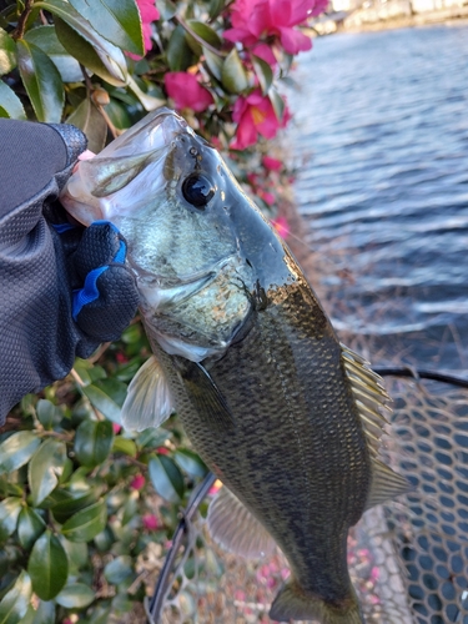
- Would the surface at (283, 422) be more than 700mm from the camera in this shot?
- nope
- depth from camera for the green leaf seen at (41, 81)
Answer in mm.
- 458mm
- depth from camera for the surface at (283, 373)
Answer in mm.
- 500mm
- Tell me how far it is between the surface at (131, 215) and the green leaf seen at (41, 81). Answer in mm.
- 101mm
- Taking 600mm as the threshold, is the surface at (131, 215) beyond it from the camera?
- nope
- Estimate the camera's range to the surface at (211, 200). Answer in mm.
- 468mm
